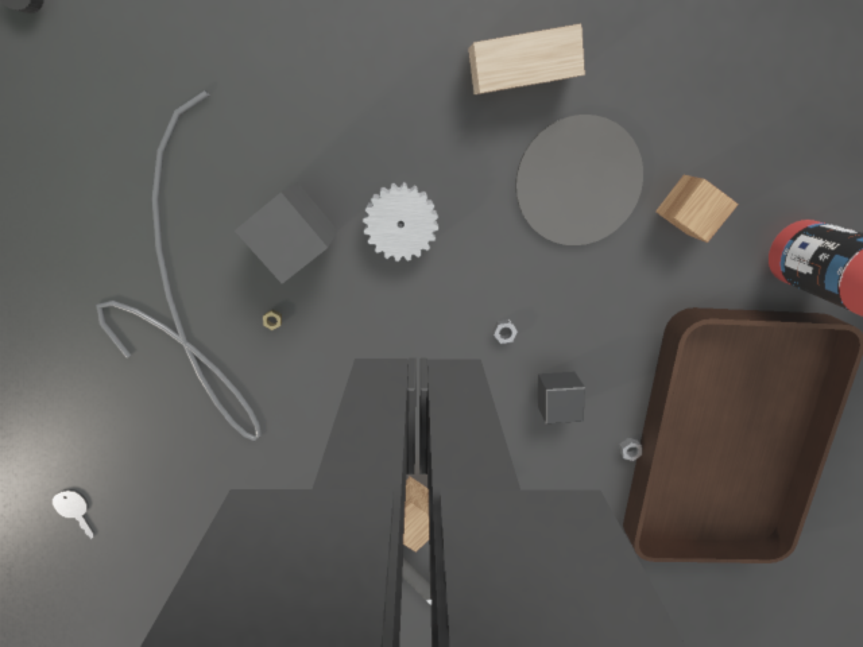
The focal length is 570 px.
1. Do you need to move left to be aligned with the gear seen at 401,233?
Yes
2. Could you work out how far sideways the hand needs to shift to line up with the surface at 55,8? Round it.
0.23 metres to the left
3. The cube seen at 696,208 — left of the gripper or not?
No
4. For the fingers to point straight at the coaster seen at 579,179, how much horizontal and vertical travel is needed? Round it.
0.12 metres to the right, 0.05 metres up
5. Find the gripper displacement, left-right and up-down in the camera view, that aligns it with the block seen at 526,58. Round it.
0.07 metres to the right, 0.12 metres up
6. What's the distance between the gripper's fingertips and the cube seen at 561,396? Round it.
0.31 metres
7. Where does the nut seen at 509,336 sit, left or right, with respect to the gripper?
Right
